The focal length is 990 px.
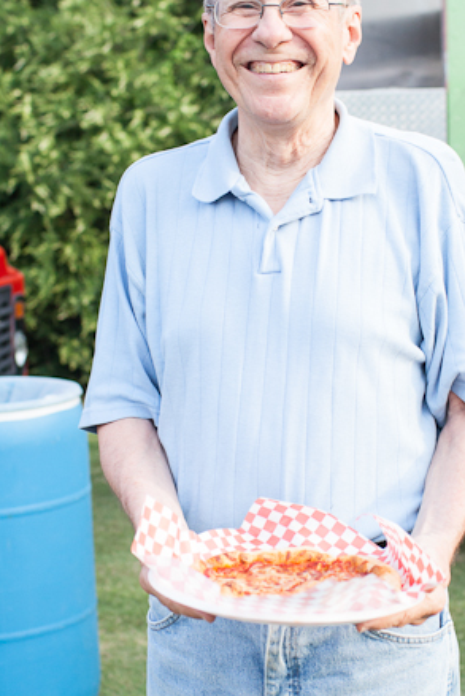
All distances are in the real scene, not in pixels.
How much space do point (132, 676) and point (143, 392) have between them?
2.47m

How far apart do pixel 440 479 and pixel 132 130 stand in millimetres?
7540

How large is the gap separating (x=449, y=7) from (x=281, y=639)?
3.39 metres

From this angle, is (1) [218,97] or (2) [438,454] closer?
(2) [438,454]

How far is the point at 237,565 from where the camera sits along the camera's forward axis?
59.2 inches

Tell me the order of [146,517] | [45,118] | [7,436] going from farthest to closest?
[45,118] > [7,436] > [146,517]

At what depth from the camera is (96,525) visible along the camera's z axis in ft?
18.6

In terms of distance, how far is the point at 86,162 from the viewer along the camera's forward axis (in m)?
8.70

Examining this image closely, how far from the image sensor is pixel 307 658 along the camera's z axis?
1456mm

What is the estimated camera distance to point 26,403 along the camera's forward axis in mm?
3141

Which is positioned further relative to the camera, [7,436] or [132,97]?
[132,97]

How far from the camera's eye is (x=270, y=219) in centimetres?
152

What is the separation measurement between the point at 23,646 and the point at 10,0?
801 cm

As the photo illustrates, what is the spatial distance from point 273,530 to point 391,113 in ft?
11.2

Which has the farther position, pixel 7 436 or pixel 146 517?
pixel 7 436

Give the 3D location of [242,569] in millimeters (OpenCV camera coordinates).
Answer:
(14, 334, 1510)

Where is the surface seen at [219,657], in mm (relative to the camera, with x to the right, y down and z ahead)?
(-19, 460, 1496)

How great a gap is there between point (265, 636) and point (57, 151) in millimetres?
7690

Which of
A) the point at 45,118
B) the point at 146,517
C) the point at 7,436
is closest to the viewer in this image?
the point at 146,517

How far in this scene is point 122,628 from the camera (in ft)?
13.9

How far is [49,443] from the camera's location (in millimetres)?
3190

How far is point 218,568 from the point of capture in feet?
4.91

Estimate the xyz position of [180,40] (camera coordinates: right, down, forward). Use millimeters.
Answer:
(-489, -2872, 9117)
